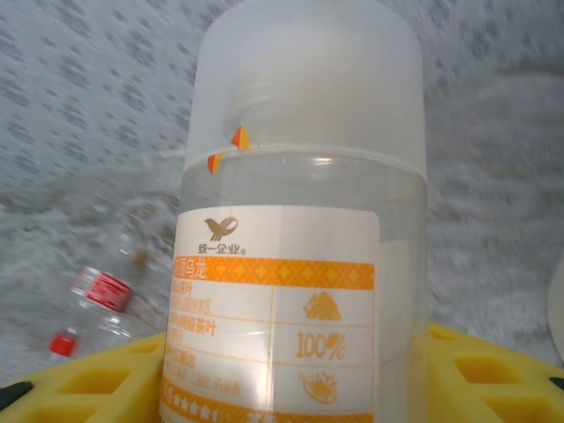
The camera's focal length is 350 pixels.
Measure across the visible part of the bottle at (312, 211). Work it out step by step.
True size: about 5.2 cm
Edges: (180, 211), (426, 211)
Size in pixels = 426 - 180 = 246 px
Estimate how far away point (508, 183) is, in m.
0.374
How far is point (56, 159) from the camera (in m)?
0.647
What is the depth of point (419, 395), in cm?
6.2
